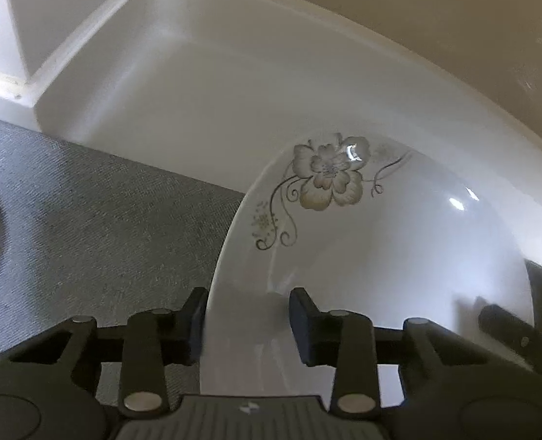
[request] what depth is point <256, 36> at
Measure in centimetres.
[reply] 28.9 centimetres
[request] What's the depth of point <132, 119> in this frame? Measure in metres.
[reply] 0.222 metres
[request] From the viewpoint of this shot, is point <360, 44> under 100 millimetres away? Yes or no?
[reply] No
